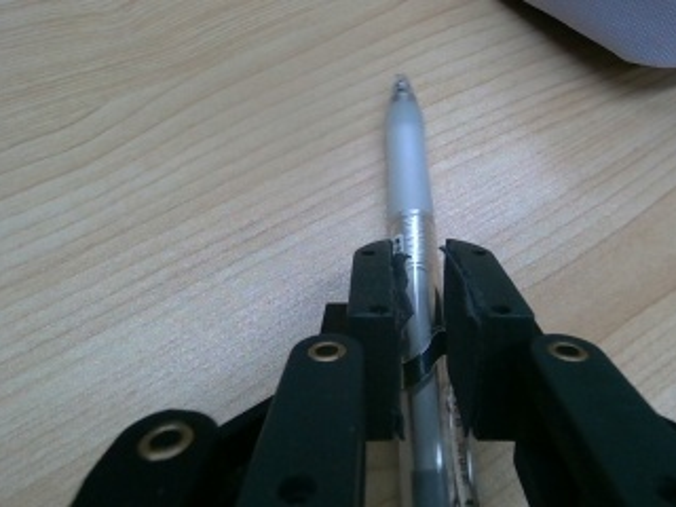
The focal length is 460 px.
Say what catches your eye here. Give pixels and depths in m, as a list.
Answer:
- pen [410,199]: 0.105 m

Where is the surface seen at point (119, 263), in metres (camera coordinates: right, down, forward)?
(-0.058, 0.003, 0.126)

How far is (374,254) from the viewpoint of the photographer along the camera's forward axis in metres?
0.09

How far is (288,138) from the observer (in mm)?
141

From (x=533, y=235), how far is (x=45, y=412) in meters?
0.13

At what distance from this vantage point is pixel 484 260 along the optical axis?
8.6cm

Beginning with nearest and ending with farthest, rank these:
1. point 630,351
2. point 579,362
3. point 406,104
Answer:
point 579,362, point 630,351, point 406,104

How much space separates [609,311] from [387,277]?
0.06m

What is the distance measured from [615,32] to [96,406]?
17.1 cm

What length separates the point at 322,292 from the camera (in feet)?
0.39

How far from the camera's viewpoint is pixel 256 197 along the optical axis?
132 mm

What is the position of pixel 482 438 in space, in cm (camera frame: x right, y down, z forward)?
(2.5, 3.2, 7.7)

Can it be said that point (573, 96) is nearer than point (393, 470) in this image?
No

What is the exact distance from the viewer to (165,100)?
0.499 ft

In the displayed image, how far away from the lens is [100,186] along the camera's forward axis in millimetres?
137

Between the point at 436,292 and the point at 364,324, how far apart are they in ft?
0.09

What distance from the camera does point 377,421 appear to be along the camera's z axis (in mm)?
80

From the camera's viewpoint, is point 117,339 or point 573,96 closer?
point 117,339
